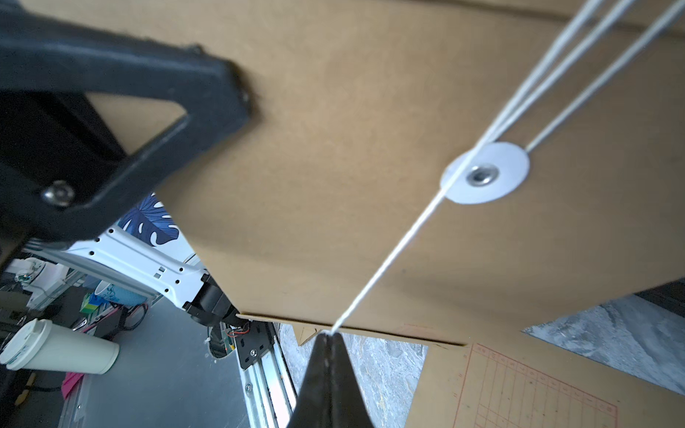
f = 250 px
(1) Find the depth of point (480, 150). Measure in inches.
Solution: 3.1 in
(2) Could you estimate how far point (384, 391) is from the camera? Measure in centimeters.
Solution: 37.1 cm
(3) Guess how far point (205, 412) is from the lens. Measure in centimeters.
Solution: 45.5 cm
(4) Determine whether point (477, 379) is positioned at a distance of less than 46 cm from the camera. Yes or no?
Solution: yes
